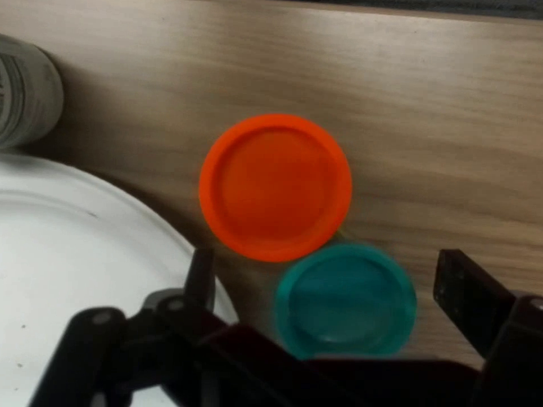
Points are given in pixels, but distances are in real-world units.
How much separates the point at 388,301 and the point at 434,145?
8.0 centimetres

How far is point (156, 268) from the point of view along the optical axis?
0.201 m

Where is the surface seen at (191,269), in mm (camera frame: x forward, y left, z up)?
(136, 27, -22)

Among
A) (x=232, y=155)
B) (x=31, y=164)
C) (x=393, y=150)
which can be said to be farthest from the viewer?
(x=393, y=150)

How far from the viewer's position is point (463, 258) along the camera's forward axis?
5.88 inches

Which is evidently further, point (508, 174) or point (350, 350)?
point (508, 174)

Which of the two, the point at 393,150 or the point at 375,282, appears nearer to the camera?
the point at 375,282

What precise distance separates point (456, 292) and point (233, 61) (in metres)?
0.129

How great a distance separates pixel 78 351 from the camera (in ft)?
0.303

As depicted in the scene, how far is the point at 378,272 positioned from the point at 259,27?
4.47 inches

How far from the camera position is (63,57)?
181 millimetres

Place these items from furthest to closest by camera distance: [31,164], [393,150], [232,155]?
[393,150], [31,164], [232,155]

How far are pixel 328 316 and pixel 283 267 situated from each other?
5.2cm

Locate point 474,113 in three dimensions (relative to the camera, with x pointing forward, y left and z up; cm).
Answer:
(19.1, -9.0, 4.0)

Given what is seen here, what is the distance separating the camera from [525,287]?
0.211 metres

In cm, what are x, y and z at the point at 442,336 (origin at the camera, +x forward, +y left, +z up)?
(21.6, -8.7, -6.8)

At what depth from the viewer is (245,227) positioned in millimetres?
147

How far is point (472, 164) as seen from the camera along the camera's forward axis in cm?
19.6

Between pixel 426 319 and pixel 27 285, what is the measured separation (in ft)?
0.662

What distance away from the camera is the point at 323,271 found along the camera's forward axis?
152mm

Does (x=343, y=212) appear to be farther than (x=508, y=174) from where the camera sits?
No

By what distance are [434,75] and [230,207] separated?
0.364 ft

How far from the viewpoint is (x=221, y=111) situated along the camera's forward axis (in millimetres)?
188
